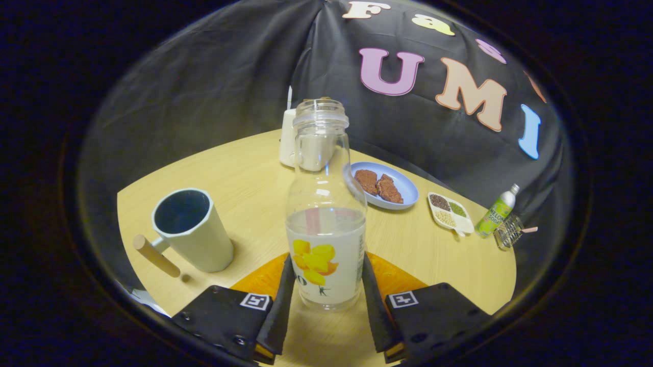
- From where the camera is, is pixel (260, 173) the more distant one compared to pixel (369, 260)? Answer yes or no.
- yes
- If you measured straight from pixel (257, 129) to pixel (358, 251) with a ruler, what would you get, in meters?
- about 0.837 m
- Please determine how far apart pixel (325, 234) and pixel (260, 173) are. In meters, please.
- about 0.363 m
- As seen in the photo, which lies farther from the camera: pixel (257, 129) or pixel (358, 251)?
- pixel (257, 129)
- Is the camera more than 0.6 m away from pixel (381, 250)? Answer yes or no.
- no
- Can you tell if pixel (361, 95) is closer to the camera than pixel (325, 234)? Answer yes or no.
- no
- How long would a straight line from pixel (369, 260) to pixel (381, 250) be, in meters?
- about 0.145 m
